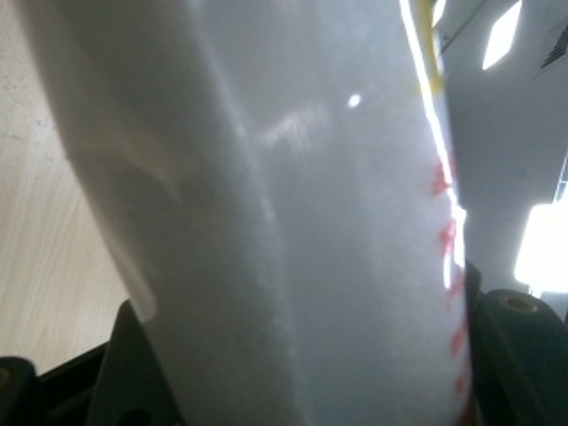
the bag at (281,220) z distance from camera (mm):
55
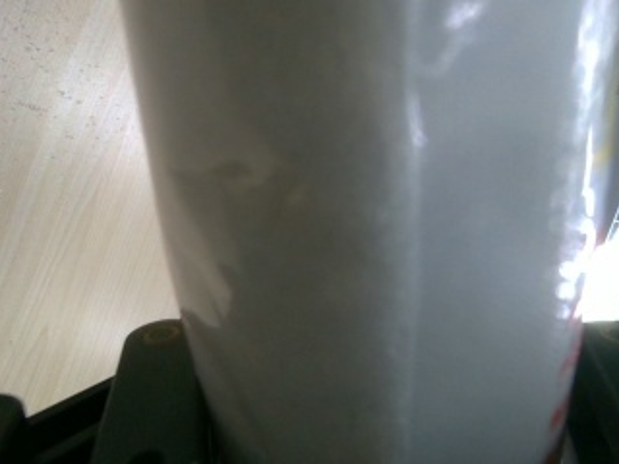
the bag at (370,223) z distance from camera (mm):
52
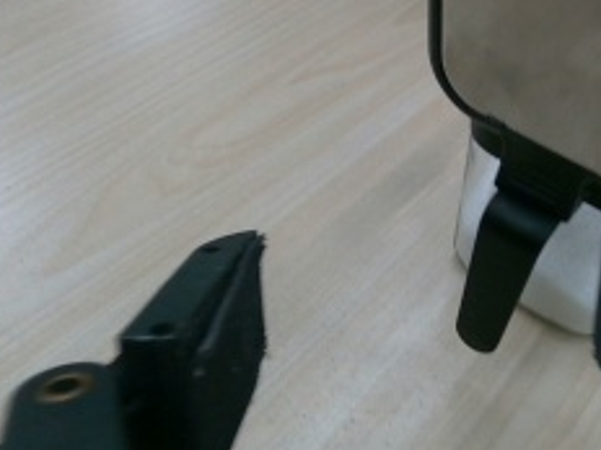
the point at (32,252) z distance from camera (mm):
256
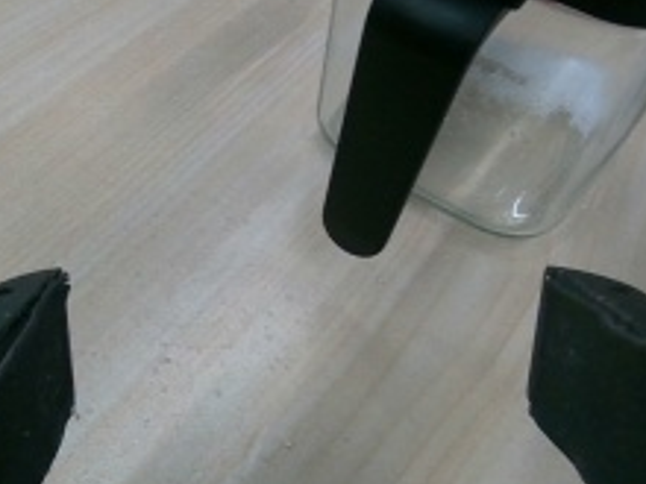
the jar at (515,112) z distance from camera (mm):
139
